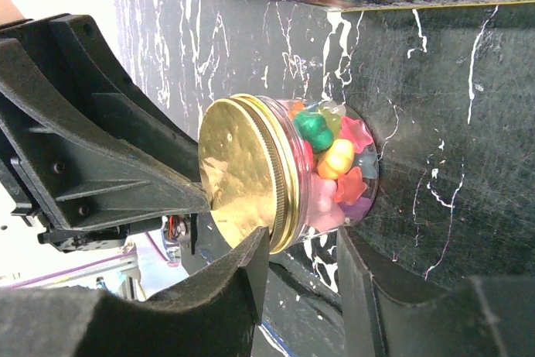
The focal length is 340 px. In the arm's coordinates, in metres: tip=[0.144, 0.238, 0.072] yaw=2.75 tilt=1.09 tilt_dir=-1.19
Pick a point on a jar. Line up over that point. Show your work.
Jar: at (287, 152)
Going straight down, the gripper lands at: (388, 211)
Offset right in the picture ≈ -0.007 m
Offset up in the picture ≈ 0.035 m
Picture right, in the arm's axes = (cos(yaw), sin(yaw)) = (cos(2.75), sin(2.75)) = (-0.924, 0.382)
Picture up, in the arm's axes = (-sin(yaw), cos(yaw)) = (-0.382, -0.924)
Move = offset right × picture right + offset up × picture up = -0.007 × (-0.924, 0.382) + 0.035 × (-0.382, -0.924) = (-0.007, -0.035) m
Target = tip + move = (0.144, 0.238) + (-0.007, -0.035) = (0.137, 0.203) m
Length of the move = √((-0.007)² + (-0.035)²) = 0.036 m
Lined up before moving (within 0.02 m)? 0.036 ≥ 0.02, so no
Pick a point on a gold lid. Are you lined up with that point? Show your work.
Gold lid: at (242, 172)
Going straight down, the gripper lands at: (388, 211)
Offset right in the picture ≈ -0.033 m
Offset up in the picture ≈ 0.024 m
Picture right, in the arm's axes = (cos(yaw), sin(yaw)) = (cos(2.75), sin(2.75)) = (-0.924, 0.382)
Picture up, in the arm's axes = (-sin(yaw), cos(yaw)) = (-0.382, -0.924)
Move = offset right × picture right + offset up × picture up = -0.033 × (-0.924, 0.382) + 0.024 × (-0.382, -0.924) = (0.021, -0.035) m
Target = tip + move = (0.144, 0.238) + (0.021, -0.035) = (0.165, 0.203) m
Length of the move = √(0.021² + (-0.035)²) = 0.041 m
Lined up (within 0.02 m)? 0.041 ≥ 0.02, so no
